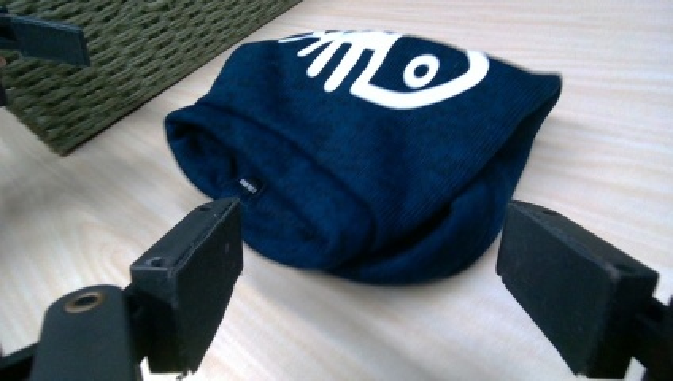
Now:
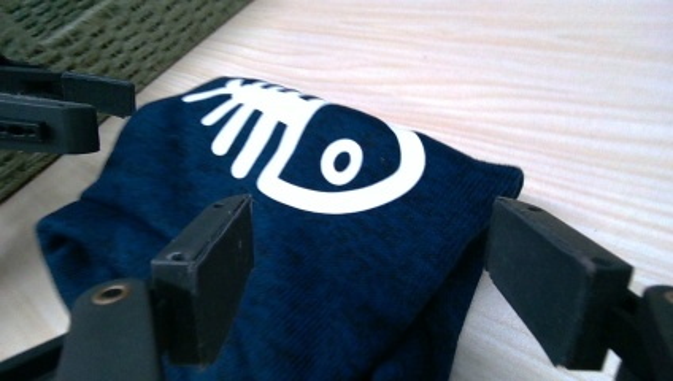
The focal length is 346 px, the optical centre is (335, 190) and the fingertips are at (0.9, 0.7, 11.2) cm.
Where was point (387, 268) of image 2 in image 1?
[462, 131]
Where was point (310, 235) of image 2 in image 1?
[396, 121]
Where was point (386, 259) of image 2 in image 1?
[461, 126]
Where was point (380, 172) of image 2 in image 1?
[453, 73]
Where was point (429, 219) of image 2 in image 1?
[494, 99]
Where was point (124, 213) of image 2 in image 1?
[235, 113]
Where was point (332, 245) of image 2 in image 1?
[414, 126]
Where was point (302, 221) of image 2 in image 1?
[388, 113]
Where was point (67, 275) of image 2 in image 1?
[187, 156]
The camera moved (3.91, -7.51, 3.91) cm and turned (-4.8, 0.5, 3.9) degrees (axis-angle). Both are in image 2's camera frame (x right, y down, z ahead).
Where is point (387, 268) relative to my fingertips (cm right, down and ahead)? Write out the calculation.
Same point in image 1: (462, 131)
Lens distortion: small
Corrected for the turn = (462, 131) rotated by (4.8, -0.5, -3.9) degrees = (456, 92)
Parallax in y = 92 - 268 = -176 px
Pixels from centre = 92 - 190 = -98 px
Depth = (focal length * move down - pixels from centre * move ahead) / parallax = (346 * (-7.51) - (-98) * 3.91) / (-176) = (-2598.46 - (-383.18)) / (-176) = -2215.28 / (-176) = 12.6 cm
Right of the camera = (x - centre x) * depth / focal length = (387 - 335) * 12.6 / 346 = 1.9 cm
Down from the camera = (y - centre y) * depth / focal length = (268 - 190) * 12.6 / 346 = 2.8 cm
Offset = (right, down, depth) - fingertips = (1.9, 2.8, 12.6) - (0.9, 0.7, 11.2) = (1.0, 2.1, 1.4) cm
Is that point where the fingertips would close? no
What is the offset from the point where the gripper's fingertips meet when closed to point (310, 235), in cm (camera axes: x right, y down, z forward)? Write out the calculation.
Same point in image 1: (396, 121)
Lens distortion: small
Corrected for the turn = (396, 121) rotated by (4.8, -0.5, -3.9) degrees = (388, 86)
Parallax in y = 86 - 235 = -149 px
Pixels from centre = 86 - 190 = -104 px
Depth = (focal length * move down - pixels from centre * move ahead) / parallax = (346 * (-7.51) - (-104) * 3.91) / (-149) = (-2598.46 - (-406.64)) / (-149) = -2191.82 / (-149) = 14.7 cm
Right of the camera = (x - centre x) * depth / focal length = (310 - 335) * 14.7 / 346 = -1.1 cm
Down from the camera = (y - centre y) * depth / focal length = (235 - 190) * 14.7 / 346 = 1.9 cm
Offset = (right, down, depth) - fingertips = (-1.1, 1.9, 14.7) - (0.9, 0.7, 11.2) = (-2.0, 1.2, 3.5) cm
Is that point where the fingertips would close? no
